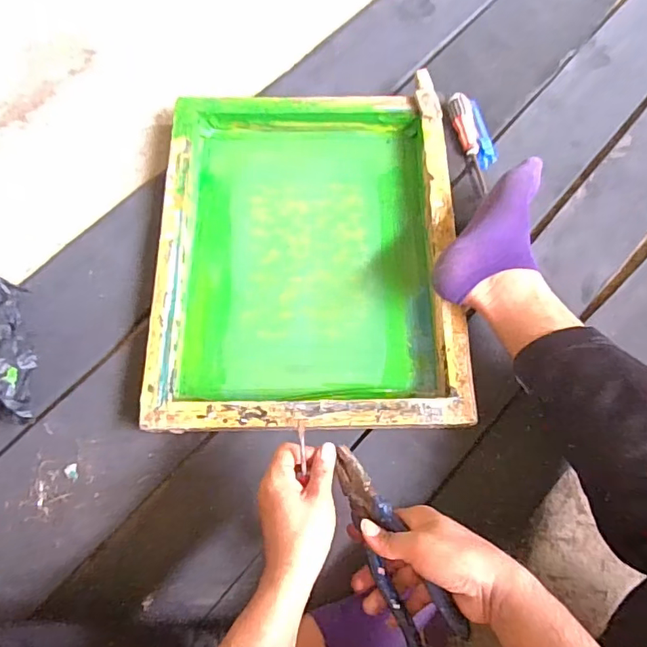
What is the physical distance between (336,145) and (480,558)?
616mm

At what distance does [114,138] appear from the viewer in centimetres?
85.5

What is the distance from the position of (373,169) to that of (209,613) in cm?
63.7

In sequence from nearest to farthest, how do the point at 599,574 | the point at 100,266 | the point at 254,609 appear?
the point at 254,609, the point at 599,574, the point at 100,266

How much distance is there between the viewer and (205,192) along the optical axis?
0.748 metres

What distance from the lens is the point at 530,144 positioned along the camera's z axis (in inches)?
31.23

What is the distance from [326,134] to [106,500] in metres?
0.608

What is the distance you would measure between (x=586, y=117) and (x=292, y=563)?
31.69 inches

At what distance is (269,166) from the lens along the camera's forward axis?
772mm

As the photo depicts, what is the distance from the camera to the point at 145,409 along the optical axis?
0.603m

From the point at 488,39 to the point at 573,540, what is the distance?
80.7 cm

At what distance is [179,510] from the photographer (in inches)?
24.48

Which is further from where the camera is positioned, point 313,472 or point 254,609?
point 313,472

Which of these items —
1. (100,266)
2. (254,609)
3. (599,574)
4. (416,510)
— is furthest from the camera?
(100,266)

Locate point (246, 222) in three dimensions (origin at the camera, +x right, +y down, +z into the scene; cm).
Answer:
(-11.4, -15.0, 73.9)

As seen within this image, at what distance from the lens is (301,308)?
0.713 metres

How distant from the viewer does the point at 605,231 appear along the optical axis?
2.451ft

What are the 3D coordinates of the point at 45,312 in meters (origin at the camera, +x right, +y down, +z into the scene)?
(-0.387, -0.016, 0.693)

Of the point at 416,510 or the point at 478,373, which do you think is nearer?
the point at 416,510

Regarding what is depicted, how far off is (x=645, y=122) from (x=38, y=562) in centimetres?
105.9

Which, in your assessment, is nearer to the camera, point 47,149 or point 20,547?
point 20,547

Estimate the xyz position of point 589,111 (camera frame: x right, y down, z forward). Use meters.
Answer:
(0.436, -0.348, 0.814)

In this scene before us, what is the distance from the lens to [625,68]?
0.841 metres
